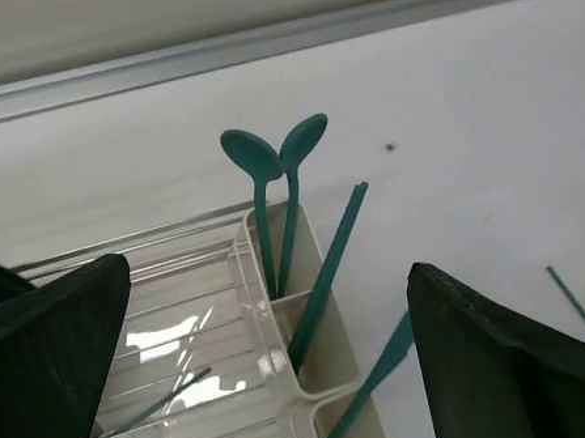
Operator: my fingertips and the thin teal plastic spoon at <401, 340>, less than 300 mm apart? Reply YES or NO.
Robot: YES
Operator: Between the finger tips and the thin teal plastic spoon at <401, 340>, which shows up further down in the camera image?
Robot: the thin teal plastic spoon at <401, 340>
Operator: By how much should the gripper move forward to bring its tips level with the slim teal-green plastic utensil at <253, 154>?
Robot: 137 mm
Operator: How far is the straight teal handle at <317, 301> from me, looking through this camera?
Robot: 336 mm
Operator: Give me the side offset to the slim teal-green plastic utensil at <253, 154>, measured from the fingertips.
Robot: 15 mm left
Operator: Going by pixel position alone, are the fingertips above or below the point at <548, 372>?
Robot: above
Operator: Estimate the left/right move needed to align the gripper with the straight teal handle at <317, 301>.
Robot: 25 mm right
